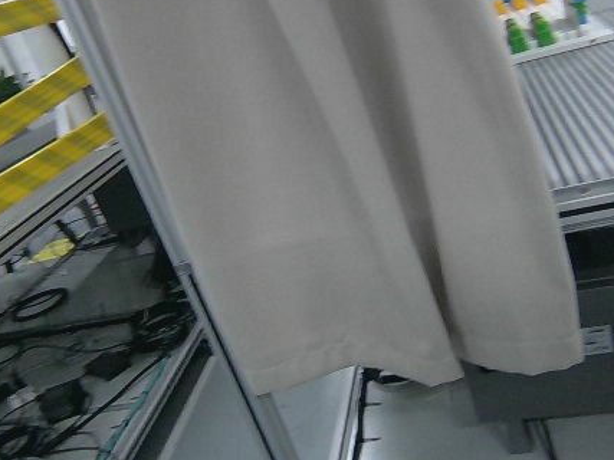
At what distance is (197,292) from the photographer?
109.7 centimetres

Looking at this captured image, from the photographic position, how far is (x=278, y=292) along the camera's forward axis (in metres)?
1.038

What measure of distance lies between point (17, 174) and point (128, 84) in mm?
978

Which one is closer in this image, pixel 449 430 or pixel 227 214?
pixel 227 214

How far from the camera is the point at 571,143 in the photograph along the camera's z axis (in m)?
1.020

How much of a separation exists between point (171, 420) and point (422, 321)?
4.398ft

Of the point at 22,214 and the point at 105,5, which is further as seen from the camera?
the point at 22,214

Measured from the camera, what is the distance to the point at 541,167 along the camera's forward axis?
0.808 metres

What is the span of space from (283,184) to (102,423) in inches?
56.01

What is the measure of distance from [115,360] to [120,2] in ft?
5.715

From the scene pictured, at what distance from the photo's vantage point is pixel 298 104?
0.921 m

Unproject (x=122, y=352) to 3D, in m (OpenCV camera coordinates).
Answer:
(-0.660, 0.443, 2.423)

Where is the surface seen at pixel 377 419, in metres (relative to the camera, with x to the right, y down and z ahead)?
(0.173, 0.466, 1.626)

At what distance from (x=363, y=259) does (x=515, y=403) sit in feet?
1.821

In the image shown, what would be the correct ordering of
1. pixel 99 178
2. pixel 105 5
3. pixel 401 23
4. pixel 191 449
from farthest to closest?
pixel 99 178 > pixel 191 449 > pixel 105 5 > pixel 401 23

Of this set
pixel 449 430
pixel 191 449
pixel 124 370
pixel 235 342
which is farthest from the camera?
pixel 124 370

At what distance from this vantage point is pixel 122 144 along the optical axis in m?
1.011

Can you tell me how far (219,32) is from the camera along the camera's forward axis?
911mm

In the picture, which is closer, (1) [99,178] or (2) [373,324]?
(2) [373,324]

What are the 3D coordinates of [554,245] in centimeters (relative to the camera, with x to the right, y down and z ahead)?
(31.7, 1.9, 84.3)

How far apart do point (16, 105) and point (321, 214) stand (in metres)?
1.198

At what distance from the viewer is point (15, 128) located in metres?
1.790

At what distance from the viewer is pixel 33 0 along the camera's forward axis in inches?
78.73
